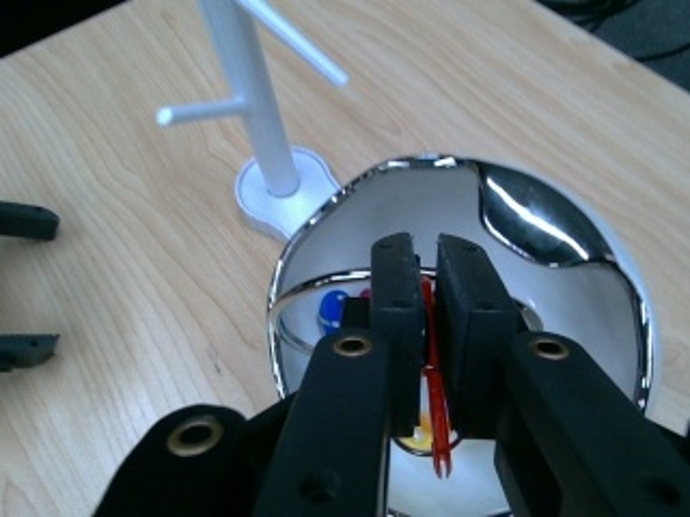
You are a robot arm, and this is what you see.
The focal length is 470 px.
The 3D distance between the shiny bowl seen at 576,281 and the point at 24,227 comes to 29.7 cm.
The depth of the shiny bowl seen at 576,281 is 13.7 cm.
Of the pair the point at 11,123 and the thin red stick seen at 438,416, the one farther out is the point at 11,123.
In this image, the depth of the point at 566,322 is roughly 14.6 cm.
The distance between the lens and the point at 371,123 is 32.1 cm.
